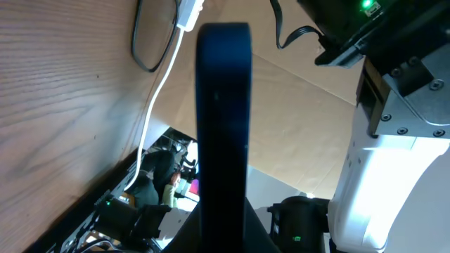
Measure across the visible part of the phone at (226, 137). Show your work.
Actual span ≈ 1.1 cm
Edges: (198, 137), (248, 138)
Apparent span = √((248 - 198)² + (138 - 137)²) = 50 px
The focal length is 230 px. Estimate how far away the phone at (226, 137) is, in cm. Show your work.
Depth = focal length · actual span / apparent span = 230 · 1.1 / 50 = 5.1 cm
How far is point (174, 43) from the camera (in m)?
0.472
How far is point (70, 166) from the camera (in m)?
0.302
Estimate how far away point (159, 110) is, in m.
0.626
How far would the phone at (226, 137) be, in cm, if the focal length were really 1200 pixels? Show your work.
Depth = focal length · actual span / apparent span = 1200 · 1.1 / 50 = 26.4 cm
